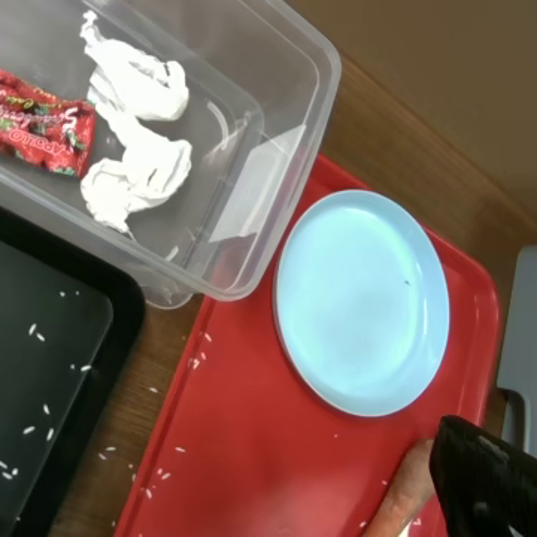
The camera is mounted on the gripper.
Pulling the pale blue plate @ [360, 278] toward the side edge of the photo it's farthest from: right or left? Answer in JSON.

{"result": "left"}

If an object sitting exactly at the photo's centre swapped places with the pale blue plate @ [360, 278], which way would the pale blue plate @ [360, 278] move, right or left? Answer in JSON.

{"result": "left"}

